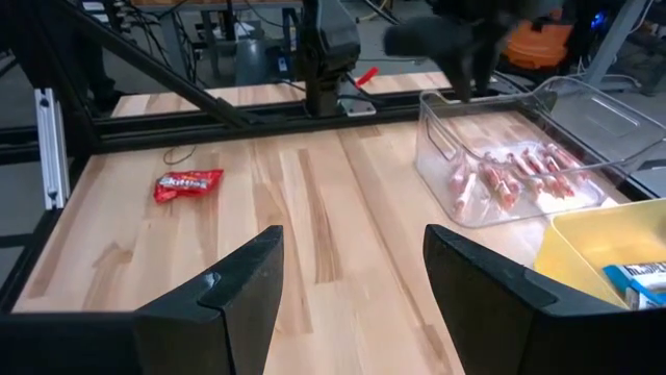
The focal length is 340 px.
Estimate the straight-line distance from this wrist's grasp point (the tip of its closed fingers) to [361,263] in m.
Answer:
0.265

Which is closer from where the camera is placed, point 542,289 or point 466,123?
point 542,289

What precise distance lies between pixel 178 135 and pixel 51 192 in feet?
0.565

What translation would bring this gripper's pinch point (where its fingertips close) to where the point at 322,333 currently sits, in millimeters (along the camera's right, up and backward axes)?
(-18, -116, -197)

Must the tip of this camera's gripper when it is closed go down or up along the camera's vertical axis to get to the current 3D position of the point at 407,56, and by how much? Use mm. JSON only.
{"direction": "up", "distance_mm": 136}

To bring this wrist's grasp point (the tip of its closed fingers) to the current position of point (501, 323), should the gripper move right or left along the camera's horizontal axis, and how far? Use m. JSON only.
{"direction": "right", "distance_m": 0.024}

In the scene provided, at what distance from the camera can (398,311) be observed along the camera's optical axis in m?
0.324

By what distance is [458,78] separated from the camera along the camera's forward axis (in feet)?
1.157

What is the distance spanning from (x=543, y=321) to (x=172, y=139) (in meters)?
0.540

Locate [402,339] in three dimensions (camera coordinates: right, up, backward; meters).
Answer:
(0.065, -0.138, -0.304)

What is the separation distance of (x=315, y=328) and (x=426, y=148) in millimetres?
269

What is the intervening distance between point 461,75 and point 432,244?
299 millimetres

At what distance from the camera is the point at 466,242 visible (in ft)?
0.299

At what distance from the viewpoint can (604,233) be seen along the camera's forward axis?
36.6 cm

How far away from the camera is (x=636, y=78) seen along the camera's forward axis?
284.6cm

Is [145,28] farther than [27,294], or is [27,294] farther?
[145,28]

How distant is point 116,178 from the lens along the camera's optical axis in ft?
1.506

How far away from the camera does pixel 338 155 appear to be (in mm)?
510

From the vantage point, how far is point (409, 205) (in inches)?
16.99

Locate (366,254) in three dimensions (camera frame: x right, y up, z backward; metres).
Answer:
(0.040, -0.077, -0.374)

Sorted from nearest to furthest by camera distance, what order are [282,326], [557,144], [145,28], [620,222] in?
[282,326]
[620,222]
[557,144]
[145,28]

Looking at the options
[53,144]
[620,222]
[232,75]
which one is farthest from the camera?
[232,75]

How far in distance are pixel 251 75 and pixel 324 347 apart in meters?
2.317

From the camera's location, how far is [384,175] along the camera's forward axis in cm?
47.6

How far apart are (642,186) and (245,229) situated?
20.64 inches

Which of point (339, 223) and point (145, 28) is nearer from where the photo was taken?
point (339, 223)

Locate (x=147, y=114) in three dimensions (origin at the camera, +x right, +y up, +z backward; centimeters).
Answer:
(-29.7, 11.5, -54.8)
